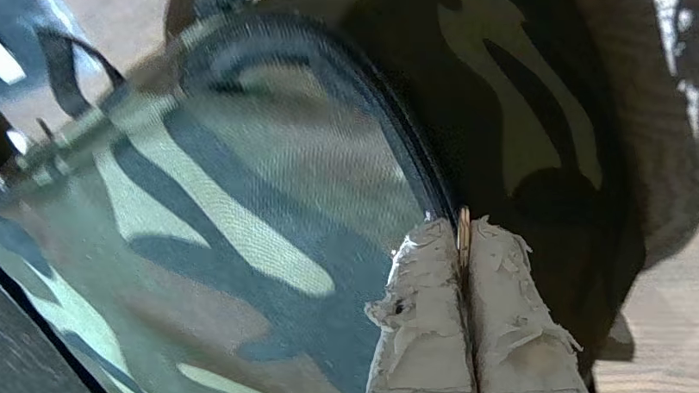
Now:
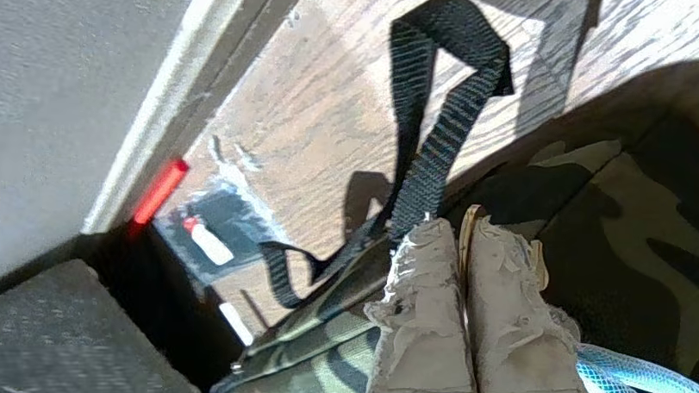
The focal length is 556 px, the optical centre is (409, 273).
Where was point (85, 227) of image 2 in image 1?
out of view
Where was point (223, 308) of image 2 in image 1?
[12, 136]
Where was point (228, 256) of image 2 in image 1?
[18, 72]
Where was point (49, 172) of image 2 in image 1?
out of view
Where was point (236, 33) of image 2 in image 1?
out of view
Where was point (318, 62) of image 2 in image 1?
out of view
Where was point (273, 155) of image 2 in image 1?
out of view
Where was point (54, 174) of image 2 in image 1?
out of view
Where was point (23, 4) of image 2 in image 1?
out of view
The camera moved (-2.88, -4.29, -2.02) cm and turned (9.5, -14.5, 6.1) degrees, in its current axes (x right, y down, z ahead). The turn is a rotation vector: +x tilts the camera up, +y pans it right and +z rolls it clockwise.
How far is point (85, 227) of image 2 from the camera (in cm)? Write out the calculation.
Same point in image 1: out of view, so can't triangulate
Estimated depth ≈ 62.8 cm
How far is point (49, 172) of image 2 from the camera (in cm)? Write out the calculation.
Same point in image 1: out of view, so can't triangulate
Estimated depth ≈ 41.5 cm
